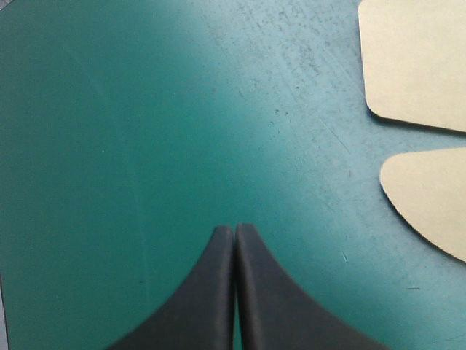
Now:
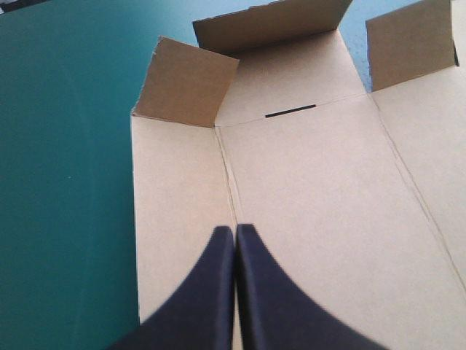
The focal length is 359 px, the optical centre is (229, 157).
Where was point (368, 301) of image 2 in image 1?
[430, 193]
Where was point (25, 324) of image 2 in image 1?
[104, 290]
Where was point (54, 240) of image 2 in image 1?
[107, 211]
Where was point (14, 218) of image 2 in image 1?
[67, 201]
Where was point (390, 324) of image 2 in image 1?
[460, 211]
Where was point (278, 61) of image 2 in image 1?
out of view
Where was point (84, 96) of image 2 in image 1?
[93, 69]
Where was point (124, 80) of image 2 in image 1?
[126, 40]
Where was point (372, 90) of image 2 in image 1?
out of view
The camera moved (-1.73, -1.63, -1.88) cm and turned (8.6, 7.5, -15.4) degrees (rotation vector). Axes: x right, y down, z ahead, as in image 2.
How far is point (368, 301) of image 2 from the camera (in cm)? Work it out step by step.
Same point in image 1: (430, 193)
Lens distortion: small
Corrected for the turn = (430, 193) rotated by (-8.6, -7.5, 15.4) degrees = (356, 290)
Disparity in x = 356 - 368 = -12 px
Pixels from centre = 356 - 229 = 127 px
Depth = (focal length · move right - pixels from centre · move ahead) / disparity = (359 · (-1.73) - 127 · (-1.88)) / (-12) = (-621.07 - (-238.76)) / (-12) = -382.31 / (-12) = 31.9 cm
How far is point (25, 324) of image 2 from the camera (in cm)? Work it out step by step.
Same point in image 1: (104, 290)
Lens distortion: small
Corrected for the turn = (104, 290) rotated by (-8.6, -7.5, 15.4) degrees = (-5, 315)
Disparity in x = -5 - 25 = -30 px
Pixels from centre = -5 - 229 = -234 px
Depth = (focal length · move right - pixels from centre · move ahead) / disparity = (359 · (-1.73) - (-234) · (-1.88)) / (-30) = (-621.07 - 439.92) / (-30) = -1060.99 / (-30) = 35.4 cm
